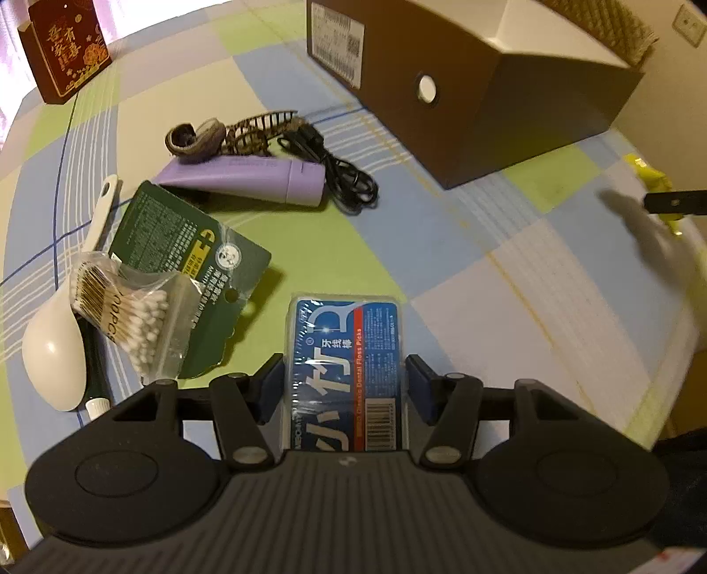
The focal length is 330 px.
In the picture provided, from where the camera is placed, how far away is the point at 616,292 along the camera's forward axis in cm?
20.6

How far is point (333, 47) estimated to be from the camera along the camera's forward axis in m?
0.26

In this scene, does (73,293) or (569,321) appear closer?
(73,293)

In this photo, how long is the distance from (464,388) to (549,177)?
0.26 m

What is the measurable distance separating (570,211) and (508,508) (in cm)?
27.7

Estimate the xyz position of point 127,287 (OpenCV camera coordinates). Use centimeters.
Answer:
(-11.1, 0.3, 14.0)

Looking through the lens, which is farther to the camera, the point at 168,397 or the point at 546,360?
the point at 546,360

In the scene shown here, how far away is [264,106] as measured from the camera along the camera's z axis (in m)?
0.26

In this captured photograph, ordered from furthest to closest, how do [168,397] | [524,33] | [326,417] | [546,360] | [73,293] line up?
1. [524,33]
2. [546,360]
3. [73,293]
4. [326,417]
5. [168,397]

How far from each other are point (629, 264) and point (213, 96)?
42.8cm

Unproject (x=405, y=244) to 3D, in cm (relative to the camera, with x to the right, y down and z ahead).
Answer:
(3.7, -2.4, 20.8)

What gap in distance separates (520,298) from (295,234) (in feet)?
0.50

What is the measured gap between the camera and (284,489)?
0.167 feet

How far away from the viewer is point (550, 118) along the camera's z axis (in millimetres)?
209

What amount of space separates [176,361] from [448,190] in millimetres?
212

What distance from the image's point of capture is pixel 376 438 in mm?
120

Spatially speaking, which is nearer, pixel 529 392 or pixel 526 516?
pixel 526 516

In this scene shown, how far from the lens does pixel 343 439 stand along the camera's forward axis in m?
0.12

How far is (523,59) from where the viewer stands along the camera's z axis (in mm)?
133

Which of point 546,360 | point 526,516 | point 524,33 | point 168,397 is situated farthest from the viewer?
point 524,33

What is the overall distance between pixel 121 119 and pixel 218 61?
0.434ft

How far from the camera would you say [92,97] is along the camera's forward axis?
27.3 centimetres

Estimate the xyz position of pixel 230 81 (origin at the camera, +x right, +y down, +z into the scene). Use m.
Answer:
(-0.121, -0.208, 0.281)
